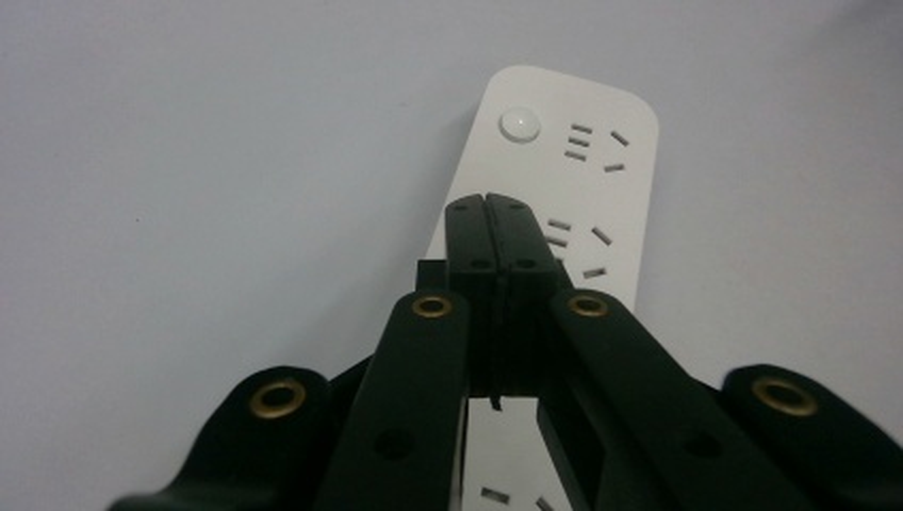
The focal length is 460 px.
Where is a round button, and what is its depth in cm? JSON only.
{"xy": [518, 124], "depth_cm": 17.0}
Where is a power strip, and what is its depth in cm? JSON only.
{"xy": [595, 182], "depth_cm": 16.4}
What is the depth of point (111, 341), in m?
0.16
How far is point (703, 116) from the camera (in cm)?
21.7
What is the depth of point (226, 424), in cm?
5.6
